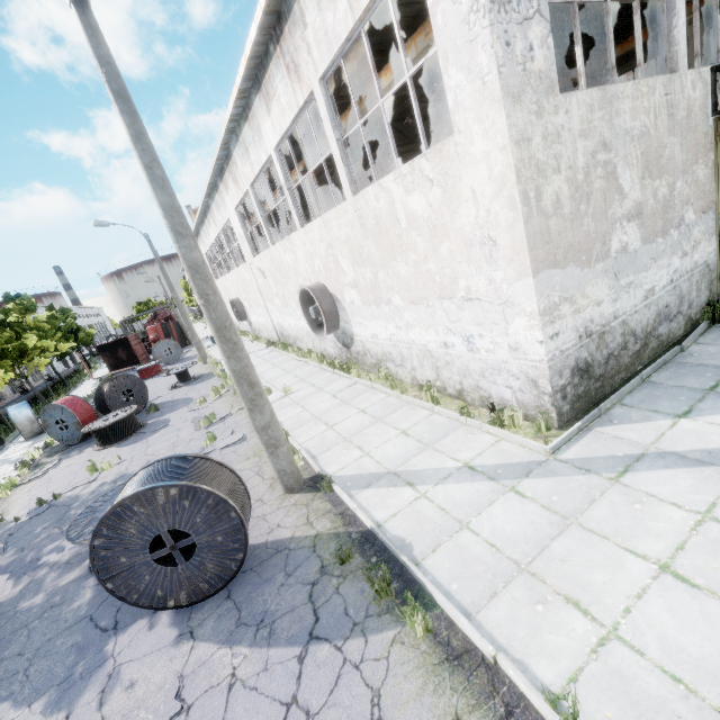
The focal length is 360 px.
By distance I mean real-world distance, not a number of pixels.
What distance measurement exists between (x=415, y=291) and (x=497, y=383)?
2828 mm

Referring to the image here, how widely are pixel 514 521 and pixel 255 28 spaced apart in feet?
40.2

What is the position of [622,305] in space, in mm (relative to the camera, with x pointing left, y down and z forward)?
(-5168, -1073, 7082)

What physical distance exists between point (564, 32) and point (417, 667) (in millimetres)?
22949

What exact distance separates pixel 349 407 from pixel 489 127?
24.3 ft

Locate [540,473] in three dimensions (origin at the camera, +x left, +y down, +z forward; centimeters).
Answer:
(-291, 182, 579)

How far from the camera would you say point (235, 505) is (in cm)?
531

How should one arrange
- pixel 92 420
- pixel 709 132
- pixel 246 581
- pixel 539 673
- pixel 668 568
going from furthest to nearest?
pixel 92 420
pixel 709 132
pixel 246 581
pixel 668 568
pixel 539 673

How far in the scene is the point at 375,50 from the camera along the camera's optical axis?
39.5 ft

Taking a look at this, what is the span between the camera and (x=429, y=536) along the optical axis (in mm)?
5316

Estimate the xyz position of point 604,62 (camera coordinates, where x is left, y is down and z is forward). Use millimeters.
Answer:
(-10811, -13148, 15906)

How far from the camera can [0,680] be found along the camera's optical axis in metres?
5.30

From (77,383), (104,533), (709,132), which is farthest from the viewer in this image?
(77,383)

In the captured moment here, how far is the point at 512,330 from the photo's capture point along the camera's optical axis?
657cm

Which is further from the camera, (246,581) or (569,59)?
(569,59)

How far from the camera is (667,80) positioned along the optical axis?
6.86 metres

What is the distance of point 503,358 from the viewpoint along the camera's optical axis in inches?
277

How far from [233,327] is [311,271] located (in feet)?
25.0

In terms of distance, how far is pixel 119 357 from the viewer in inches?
1447

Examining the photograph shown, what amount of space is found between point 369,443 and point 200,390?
12839 millimetres

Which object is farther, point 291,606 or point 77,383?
point 77,383

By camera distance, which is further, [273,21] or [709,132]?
[273,21]

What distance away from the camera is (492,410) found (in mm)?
7859
